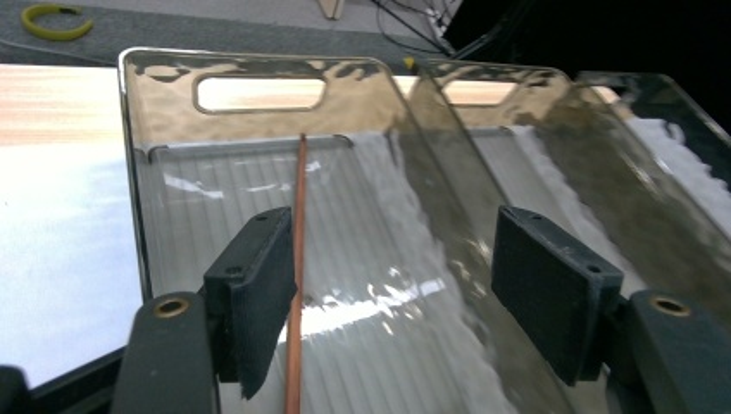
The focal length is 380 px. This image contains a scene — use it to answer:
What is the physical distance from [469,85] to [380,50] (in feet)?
4.68

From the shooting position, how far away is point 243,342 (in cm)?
6.9

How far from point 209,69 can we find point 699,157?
0.49 meters

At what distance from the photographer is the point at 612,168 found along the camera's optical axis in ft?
1.01

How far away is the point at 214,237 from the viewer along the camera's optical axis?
9.01 inches

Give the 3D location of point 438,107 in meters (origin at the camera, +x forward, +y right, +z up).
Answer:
(0.261, 0.051, 0.070)

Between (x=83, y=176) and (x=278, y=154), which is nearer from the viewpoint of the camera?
(x=83, y=176)

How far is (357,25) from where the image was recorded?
1675 millimetres

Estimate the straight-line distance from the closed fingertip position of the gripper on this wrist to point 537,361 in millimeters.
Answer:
110

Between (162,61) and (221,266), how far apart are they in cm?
17.9

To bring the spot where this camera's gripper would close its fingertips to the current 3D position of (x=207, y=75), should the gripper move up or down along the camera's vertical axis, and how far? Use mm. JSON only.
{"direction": "up", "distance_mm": 85}

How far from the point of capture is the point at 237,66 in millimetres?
219

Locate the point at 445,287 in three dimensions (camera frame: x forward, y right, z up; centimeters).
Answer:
(22.5, 4.8, -4.8)

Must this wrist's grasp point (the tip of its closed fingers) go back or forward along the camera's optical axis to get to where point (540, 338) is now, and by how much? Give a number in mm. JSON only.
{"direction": "back", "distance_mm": 31}

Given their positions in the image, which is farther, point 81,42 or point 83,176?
point 81,42

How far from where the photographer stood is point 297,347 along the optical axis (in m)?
0.21

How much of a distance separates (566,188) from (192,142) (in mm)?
323

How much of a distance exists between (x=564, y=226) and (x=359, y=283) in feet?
0.69

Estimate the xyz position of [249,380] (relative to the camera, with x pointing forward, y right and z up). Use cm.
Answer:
(7.1, -2.2, -3.3)

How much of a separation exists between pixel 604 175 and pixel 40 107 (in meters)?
0.43

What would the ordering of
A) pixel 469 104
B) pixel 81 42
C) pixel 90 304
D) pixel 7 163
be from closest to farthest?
pixel 90 304 < pixel 7 163 < pixel 469 104 < pixel 81 42

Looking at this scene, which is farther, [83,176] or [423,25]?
[423,25]

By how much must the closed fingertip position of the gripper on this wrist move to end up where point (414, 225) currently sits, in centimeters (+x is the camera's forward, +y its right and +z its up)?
(13.2, 2.3, -0.4)

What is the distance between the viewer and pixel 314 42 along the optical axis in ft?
4.92

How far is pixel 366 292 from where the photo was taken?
9.48 inches

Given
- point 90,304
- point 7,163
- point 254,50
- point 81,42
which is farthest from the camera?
point 254,50

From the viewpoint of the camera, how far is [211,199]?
0.24 m
